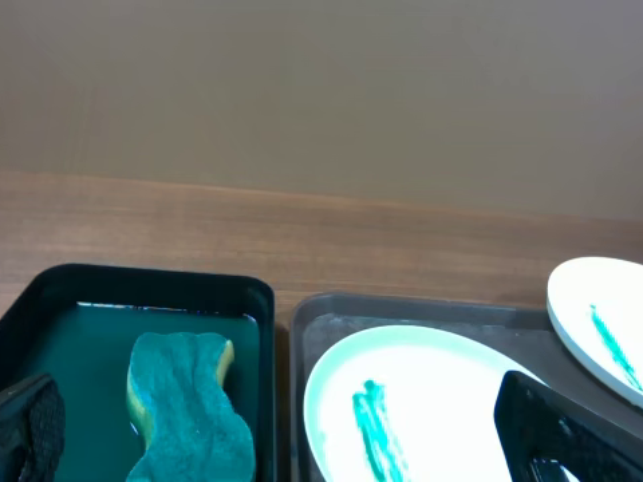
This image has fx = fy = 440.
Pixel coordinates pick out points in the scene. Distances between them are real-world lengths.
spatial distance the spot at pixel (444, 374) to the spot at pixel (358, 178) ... 33.7 cm
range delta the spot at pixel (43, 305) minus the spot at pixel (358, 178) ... -30.2 cm
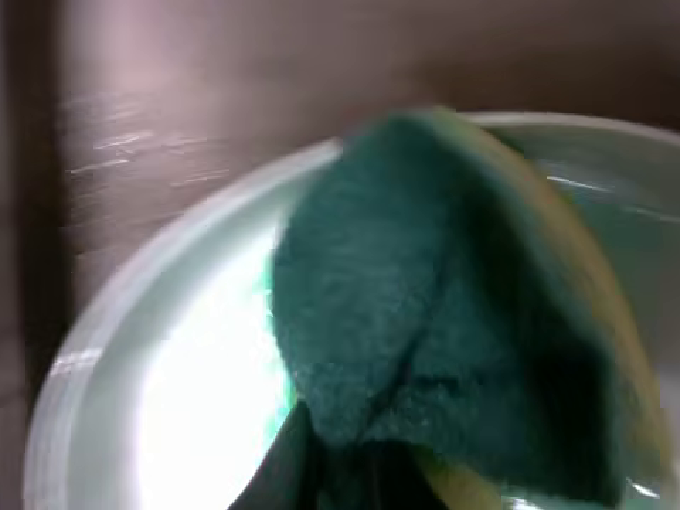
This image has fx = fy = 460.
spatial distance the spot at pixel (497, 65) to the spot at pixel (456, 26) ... 1.1 cm
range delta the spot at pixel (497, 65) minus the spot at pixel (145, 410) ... -2.1 cm
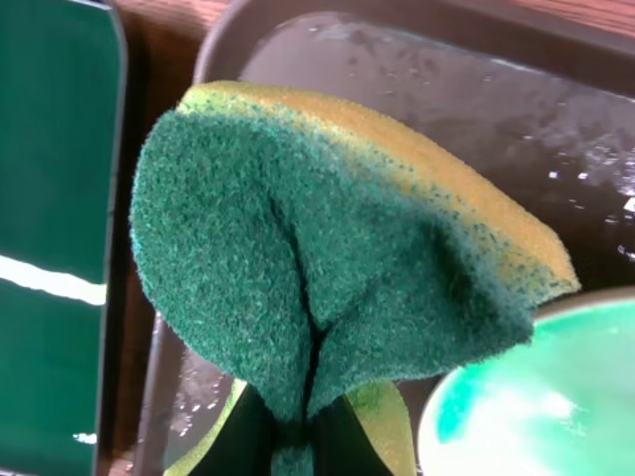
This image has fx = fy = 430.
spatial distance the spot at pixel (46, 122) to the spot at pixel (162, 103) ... 4.8 cm
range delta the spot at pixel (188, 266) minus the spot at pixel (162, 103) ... -9.5 cm
